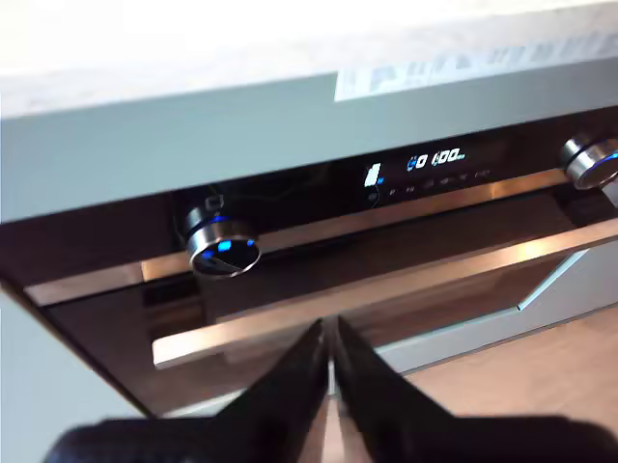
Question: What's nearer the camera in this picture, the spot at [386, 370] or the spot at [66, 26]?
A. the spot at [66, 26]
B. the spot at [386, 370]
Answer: B.

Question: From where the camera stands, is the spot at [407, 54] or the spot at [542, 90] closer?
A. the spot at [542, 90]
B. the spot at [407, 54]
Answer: B.

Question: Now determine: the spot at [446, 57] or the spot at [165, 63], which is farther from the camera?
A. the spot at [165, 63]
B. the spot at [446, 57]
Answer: B.

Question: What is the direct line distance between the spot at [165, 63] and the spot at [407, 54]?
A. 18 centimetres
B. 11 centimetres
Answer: B.

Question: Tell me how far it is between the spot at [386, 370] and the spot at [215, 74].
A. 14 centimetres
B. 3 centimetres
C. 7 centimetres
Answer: A.

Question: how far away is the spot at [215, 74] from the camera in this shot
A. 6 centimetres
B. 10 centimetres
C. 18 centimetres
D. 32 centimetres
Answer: C.

